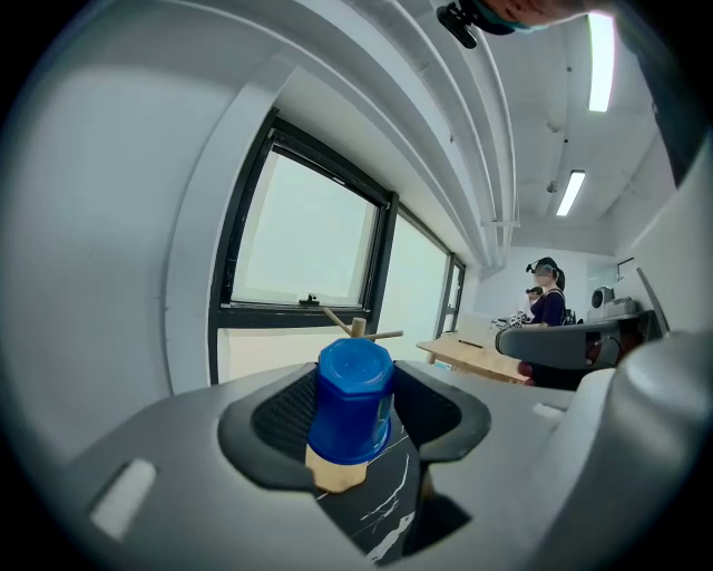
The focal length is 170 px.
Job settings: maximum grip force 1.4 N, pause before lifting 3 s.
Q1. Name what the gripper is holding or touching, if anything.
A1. It appears to be holding an upside-down blue cup between its dark jaws.

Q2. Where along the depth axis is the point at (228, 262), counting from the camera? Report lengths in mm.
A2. 531 mm

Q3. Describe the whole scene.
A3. A gripper with dark jaws is around a blue cup in a white room, with a wooden stand with pegs just behind it on a black surface with white veining. Dark-framed windows line the wall on the left, and long lights hang from the ceiling. In the background, people wearing headgear are near a wooden table.

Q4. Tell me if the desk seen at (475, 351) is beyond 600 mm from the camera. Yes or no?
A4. yes

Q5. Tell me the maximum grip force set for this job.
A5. The maximum grip force is set to 1.4 N.

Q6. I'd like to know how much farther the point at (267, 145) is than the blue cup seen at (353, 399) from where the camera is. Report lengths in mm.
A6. 458 mm

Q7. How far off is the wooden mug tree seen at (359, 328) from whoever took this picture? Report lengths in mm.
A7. 258 mm

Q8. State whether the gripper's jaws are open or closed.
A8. The jaws are partly open, spread around an object between them.

